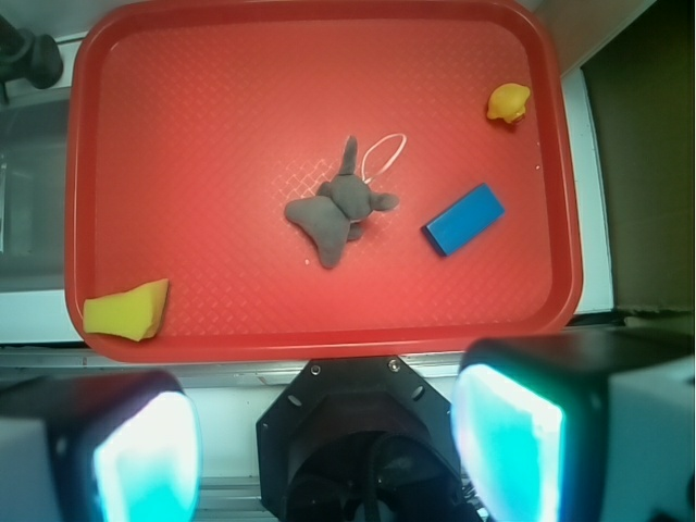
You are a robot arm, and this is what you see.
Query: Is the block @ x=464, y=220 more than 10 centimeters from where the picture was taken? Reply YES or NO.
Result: YES
